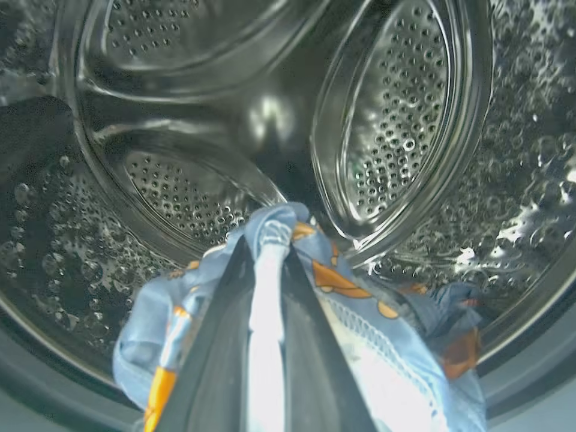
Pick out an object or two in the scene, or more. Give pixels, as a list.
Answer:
- clothes [354,293]

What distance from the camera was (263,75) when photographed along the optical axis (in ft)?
1.127

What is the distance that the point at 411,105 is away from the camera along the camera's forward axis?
346 mm

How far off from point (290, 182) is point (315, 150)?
5.3 centimetres

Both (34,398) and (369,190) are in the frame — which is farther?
(369,190)

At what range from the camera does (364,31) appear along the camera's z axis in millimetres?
318

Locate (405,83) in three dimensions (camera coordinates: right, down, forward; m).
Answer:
(0.135, -0.153, 0.338)

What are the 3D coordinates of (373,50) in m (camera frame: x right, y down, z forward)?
(0.097, -0.189, 0.332)

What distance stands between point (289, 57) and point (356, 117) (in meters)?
0.107

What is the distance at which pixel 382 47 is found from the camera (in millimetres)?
328

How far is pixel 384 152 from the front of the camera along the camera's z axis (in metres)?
0.375

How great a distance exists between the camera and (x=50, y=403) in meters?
0.169

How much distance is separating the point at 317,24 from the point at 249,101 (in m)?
0.113

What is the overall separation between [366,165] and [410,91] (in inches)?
3.90

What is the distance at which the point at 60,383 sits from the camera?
0.585ft

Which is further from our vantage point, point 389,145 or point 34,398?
point 389,145

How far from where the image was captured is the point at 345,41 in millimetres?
323
